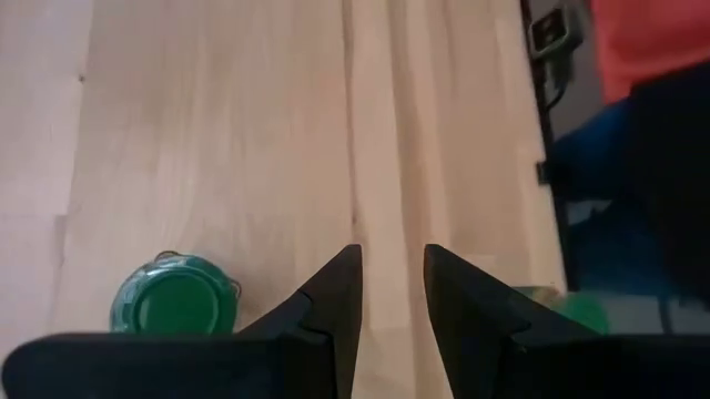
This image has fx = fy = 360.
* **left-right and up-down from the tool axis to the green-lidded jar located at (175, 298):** 8.0 cm to the left / 2.5 cm down
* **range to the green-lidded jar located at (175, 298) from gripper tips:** 8.6 cm
